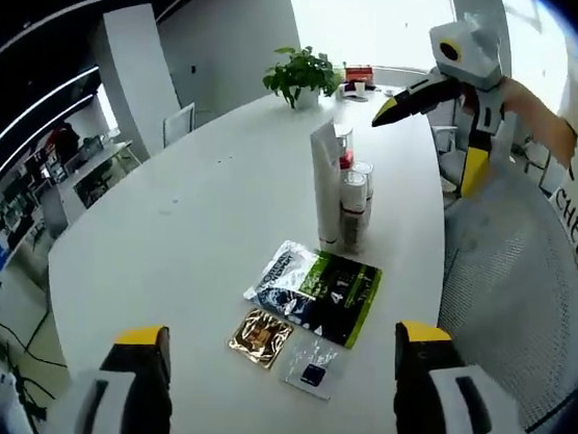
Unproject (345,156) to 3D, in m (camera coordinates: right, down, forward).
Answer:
(0.073, -0.078, 0.269)

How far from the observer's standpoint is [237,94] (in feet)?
8.626

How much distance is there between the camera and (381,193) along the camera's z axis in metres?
0.411

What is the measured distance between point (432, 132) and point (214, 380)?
161.5cm

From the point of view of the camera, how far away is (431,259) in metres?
0.276

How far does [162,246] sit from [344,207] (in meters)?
0.360

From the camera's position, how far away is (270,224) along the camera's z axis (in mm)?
391

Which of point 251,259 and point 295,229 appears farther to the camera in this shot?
point 295,229

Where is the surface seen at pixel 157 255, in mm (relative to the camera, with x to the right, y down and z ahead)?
(-261, 74, 376)

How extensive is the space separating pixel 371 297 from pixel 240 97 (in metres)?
3.059

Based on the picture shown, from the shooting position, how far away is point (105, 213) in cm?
57.7

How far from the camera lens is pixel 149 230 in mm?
444

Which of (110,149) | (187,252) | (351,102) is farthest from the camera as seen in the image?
(110,149)

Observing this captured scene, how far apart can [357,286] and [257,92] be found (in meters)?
2.873

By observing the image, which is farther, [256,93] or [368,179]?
[256,93]

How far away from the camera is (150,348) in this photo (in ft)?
0.223

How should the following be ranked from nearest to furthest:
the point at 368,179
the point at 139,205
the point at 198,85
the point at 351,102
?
the point at 368,179
the point at 139,205
the point at 351,102
the point at 198,85

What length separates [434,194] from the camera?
0.384m

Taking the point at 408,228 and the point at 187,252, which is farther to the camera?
the point at 187,252

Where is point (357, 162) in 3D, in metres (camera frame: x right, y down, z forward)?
(0.090, -0.072, 0.275)

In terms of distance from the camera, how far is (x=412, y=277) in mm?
263

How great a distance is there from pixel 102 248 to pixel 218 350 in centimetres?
46.9

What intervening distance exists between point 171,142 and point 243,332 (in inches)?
48.07
